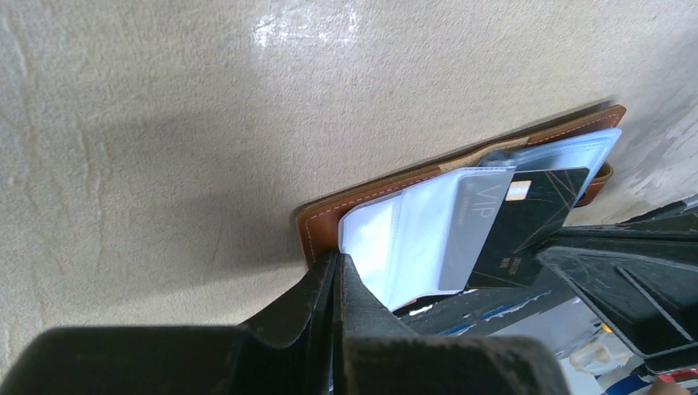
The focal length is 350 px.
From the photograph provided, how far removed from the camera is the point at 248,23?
7.7cm

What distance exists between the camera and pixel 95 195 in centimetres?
8.8

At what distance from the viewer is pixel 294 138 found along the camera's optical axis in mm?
103

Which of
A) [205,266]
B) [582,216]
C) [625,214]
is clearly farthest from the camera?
[625,214]

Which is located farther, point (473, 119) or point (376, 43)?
point (473, 119)

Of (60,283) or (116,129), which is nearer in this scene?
(116,129)

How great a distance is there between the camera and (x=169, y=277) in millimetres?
119

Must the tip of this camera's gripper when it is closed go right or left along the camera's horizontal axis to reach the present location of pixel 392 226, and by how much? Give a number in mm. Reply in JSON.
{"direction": "right", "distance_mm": 23}

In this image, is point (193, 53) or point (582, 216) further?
point (582, 216)

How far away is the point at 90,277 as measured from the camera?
0.105 meters

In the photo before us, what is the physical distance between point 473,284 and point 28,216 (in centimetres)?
18.5

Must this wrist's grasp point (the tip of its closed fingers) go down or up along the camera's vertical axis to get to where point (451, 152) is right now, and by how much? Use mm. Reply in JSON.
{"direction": "up", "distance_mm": 43}

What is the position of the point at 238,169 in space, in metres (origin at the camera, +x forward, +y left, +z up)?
(0.102, 0.033, 0.009)

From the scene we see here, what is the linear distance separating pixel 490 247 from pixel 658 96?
0.119m

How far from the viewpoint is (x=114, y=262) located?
0.344 feet

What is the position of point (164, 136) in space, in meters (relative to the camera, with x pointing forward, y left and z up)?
(0.086, 0.047, 0.016)

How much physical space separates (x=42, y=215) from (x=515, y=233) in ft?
0.577

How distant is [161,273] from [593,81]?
184 millimetres

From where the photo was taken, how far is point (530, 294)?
0.318 meters

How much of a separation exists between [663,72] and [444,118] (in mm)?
127

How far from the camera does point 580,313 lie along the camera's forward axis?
19.69 inches

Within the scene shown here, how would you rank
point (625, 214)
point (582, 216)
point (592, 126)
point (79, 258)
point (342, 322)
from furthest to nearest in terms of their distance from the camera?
point (625, 214), point (582, 216), point (592, 126), point (79, 258), point (342, 322)

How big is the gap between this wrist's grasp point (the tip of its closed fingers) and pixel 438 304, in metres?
0.127

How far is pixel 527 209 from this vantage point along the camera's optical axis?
0.160 meters

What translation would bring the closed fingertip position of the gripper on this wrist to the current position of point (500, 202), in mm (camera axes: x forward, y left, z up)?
(7, -72, 23)

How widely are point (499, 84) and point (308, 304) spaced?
9.9 cm

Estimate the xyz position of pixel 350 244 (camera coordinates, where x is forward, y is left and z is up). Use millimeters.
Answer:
(140, 2, -17)
